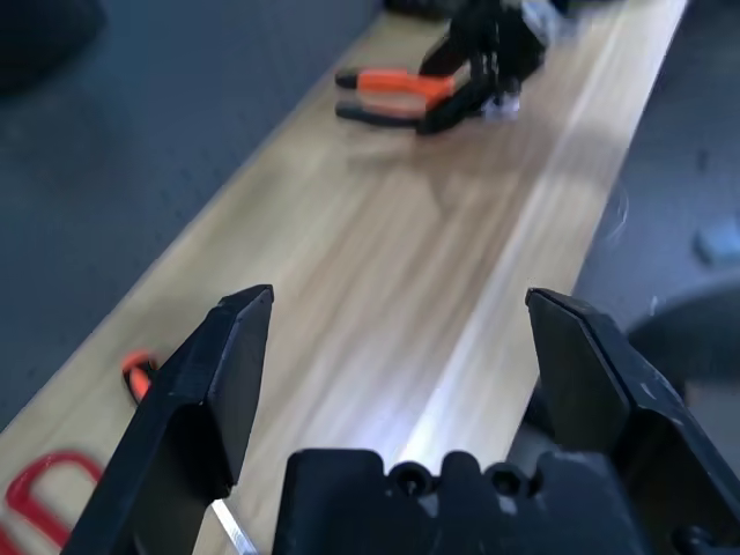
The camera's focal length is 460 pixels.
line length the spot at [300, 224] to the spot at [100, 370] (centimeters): 17.7
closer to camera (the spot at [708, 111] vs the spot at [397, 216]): spot at [397, 216]
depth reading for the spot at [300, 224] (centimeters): 36.7
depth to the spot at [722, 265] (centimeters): 95.9
